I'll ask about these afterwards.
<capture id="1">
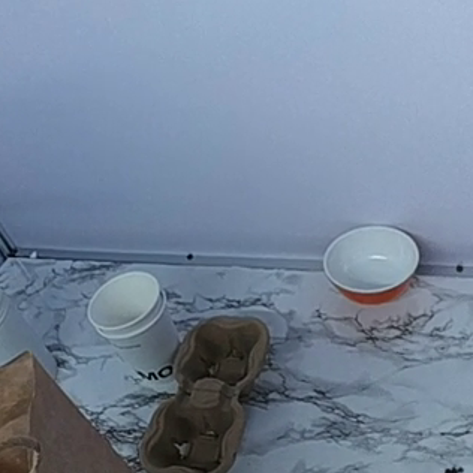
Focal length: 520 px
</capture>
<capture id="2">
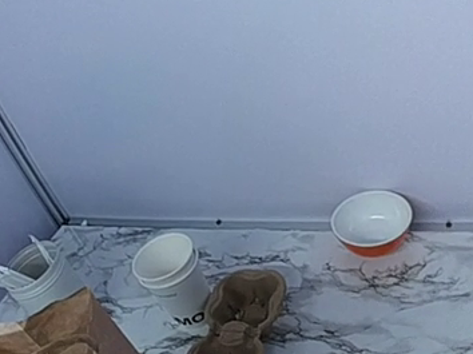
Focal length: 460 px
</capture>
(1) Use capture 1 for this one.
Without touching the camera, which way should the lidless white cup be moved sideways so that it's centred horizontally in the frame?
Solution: Right.
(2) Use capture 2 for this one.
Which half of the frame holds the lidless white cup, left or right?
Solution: Left.
